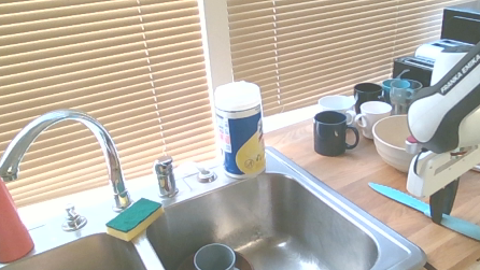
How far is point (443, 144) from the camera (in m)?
0.605
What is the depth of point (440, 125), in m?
0.592
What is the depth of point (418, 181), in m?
0.735
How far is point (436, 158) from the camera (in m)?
0.734
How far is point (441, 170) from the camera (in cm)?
75.7
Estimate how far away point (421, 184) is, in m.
0.732
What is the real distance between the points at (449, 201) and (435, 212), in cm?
3.5
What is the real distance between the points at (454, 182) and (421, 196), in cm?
11.5
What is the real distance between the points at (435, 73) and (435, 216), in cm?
29.8
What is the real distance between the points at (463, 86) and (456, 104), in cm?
2.7
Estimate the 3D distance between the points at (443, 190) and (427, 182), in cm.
8.3
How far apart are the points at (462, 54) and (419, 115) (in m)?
0.141
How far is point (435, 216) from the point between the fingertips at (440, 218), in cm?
2.3
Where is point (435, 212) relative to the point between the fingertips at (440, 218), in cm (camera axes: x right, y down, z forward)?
-1.9, -1.7, -2.0
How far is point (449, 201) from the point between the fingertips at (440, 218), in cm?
4.3
